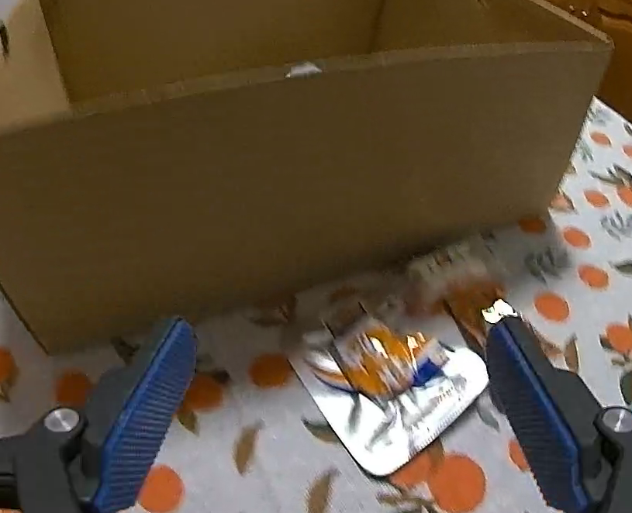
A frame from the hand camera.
Work out how far the spot at 254,115 is from the camera's viewpoint.
=> 15.0cm
Taking 70cm as the threshold, is the spot at 272,13 beyond it from the camera?
=> no
If I'm looking through this camera, how far away is the spot at 418,511?
=> 16.4cm
Please report the distance between the lens and the spot at 318,298.
=> 23.6cm
Is the distance from the camera to the spot at 143,160 greater than the distance to the spot at 212,316?
=> no
Distance of the spot at 254,115 relative to the spot at 143,160?
=> 4.0cm
Next, the distance between the spot at 318,298 and the spot at 189,156.
=> 10.8cm
Compute the depth of the spot at 189,156 in camera coordinates.
=> 15.3cm
